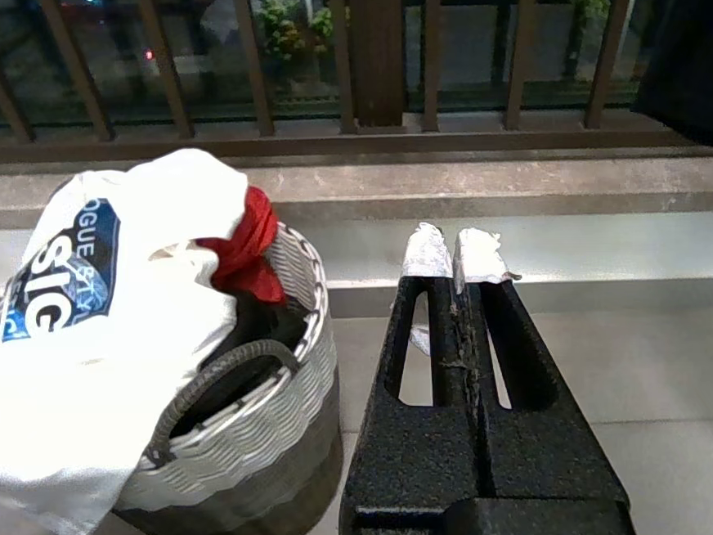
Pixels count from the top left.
**does point <553, 199> sit closer to the lens than the red cloth located at <248, 251> does
(Y/N)**
N

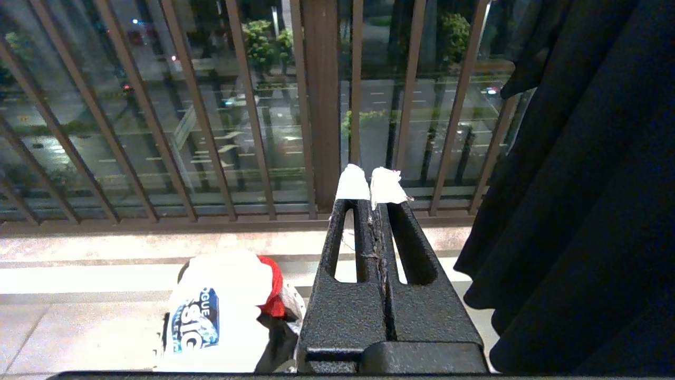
**does point <51, 237> sit closer to the lens than point <246, 338> does
(Y/N)**
N

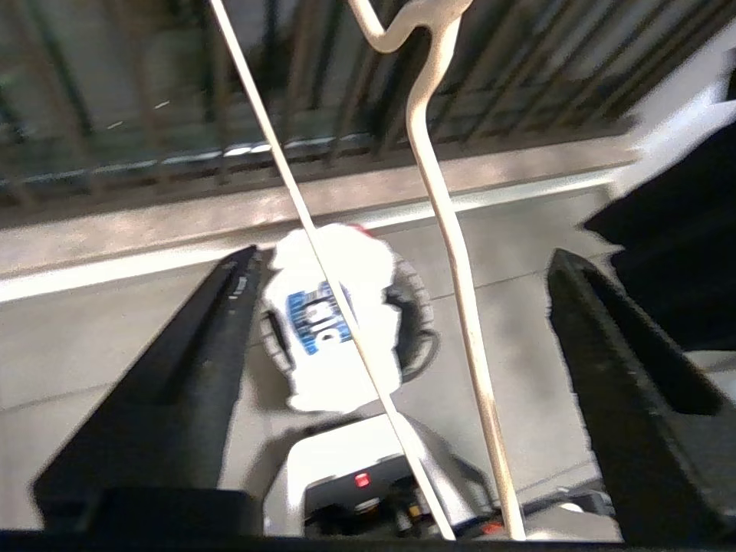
**does point <54, 385> sit closer to the lens than point <140, 74> does
(Y/N)**
N

